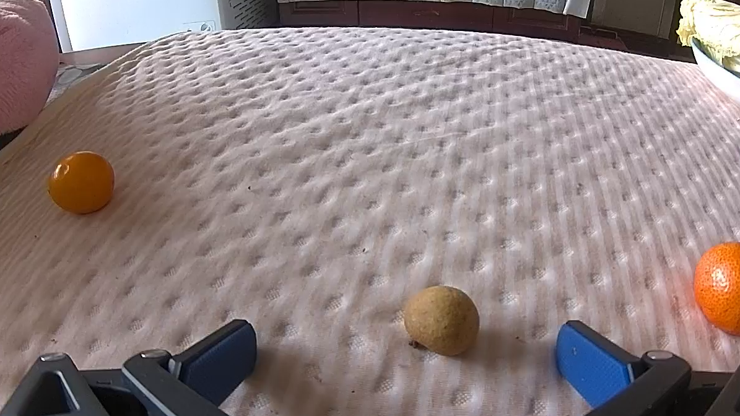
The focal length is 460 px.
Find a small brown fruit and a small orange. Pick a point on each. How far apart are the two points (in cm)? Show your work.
Small brown fruit: at (440, 314), depth: about 14.3 cm
Small orange: at (736, 286), depth: about 14.0 cm
Offset across the image: about 11.3 cm
Depth offset = 14.3 - 14.0 = 0.3 cm
Distance = sqrt(offset across the image^2 + depth offset^2) = sqrt(11.3^2 + 0.3^2) = 11.3 cm
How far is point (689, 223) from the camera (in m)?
0.20
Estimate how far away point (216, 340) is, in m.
0.12
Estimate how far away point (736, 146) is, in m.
0.27
